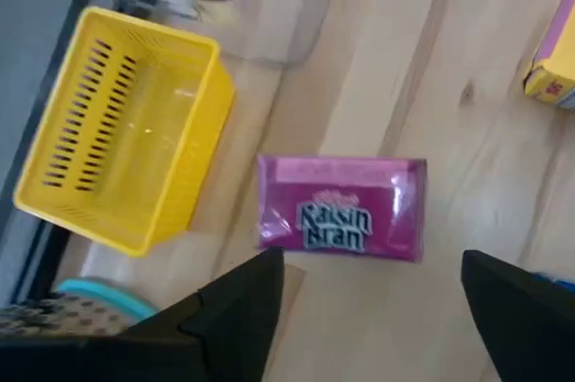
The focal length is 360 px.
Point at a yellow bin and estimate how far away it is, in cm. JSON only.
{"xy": [119, 125], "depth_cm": 29.5}
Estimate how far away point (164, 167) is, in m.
0.293
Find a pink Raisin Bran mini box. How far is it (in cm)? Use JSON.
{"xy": [343, 209], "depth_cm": 14.2}
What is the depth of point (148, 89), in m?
0.296
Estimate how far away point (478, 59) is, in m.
0.259
